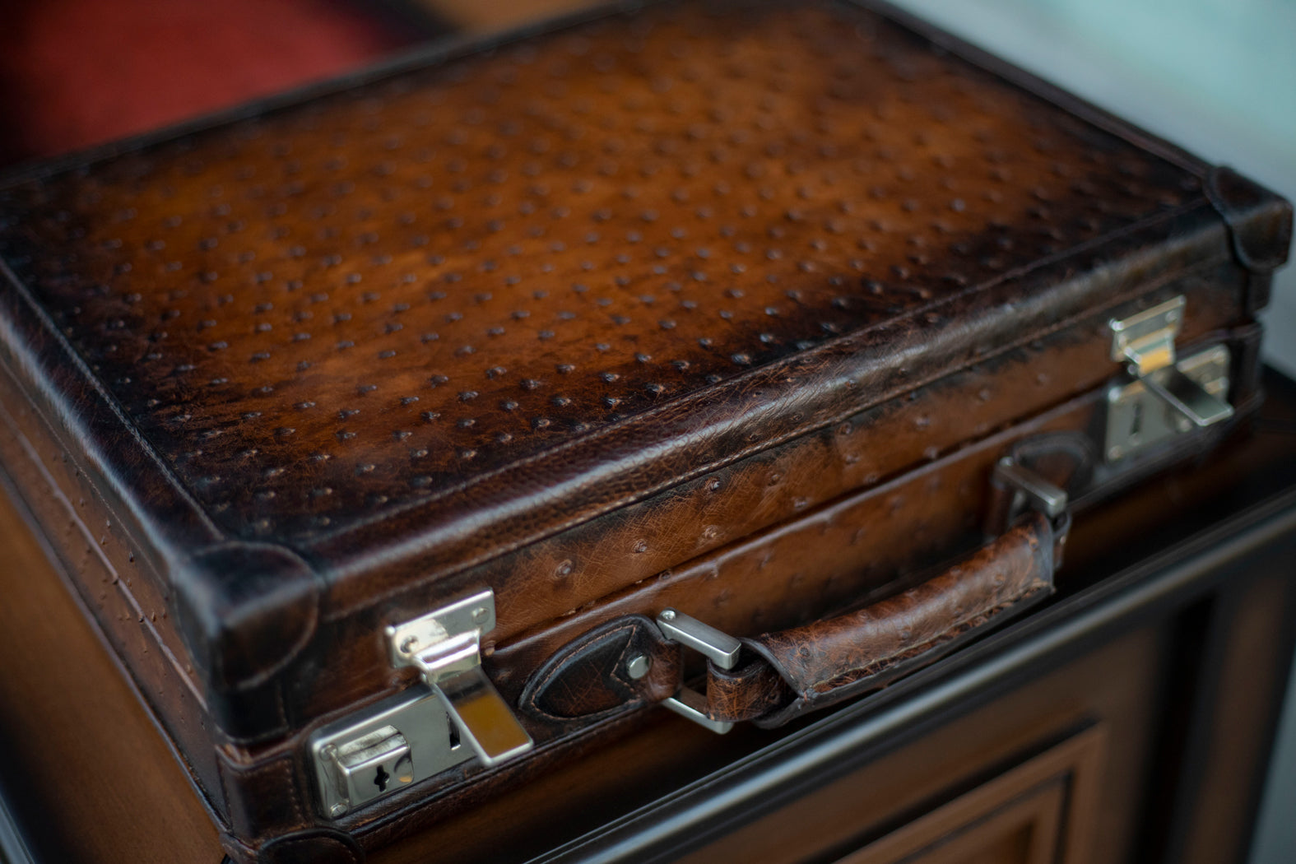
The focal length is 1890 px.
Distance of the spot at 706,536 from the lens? In this image, the depth of the spot at 706,536 is roughly 52.0 cm.
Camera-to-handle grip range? Looking through the camera, the handle grip is about 51.5 cm away.
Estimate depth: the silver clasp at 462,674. From the lens, the silver clasp at 462,674 is about 48.8 cm away.
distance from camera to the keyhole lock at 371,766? From the lens, the keyhole lock at 371,766 is about 48.1 cm away.
